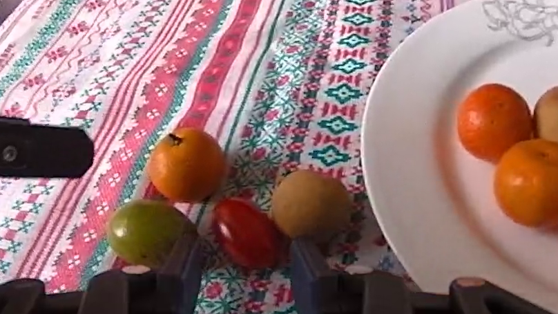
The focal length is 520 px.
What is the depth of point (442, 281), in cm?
15.3
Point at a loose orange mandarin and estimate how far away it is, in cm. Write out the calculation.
Position in the image: (188, 163)
Edges: (155, 190), (219, 145)
Size in pixels = √((219 - 155)² + (190 - 145)²) = 78 px
Physical size ≈ 3.3 cm
Depth = focal length × physical size / size in pixels = 520 × 3.3 / 78 = 22.0 cm
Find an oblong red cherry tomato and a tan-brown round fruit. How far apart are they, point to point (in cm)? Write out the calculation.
Oblong red cherry tomato: at (246, 232), depth ≈ 18.6 cm
Tan-brown round fruit: at (311, 205), depth ≈ 18.1 cm
Difference in the image plane ≈ 2.5 cm
Depth difference = 18.6 - 18.1 = 0.5 cm
Total distance = √(difference in the image plane² + depth difference²) = √(2.5² + 0.5²) = 2.5 cm
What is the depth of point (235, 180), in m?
0.224
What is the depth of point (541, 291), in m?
0.146
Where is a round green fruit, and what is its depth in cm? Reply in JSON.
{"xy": [148, 229], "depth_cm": 18.8}
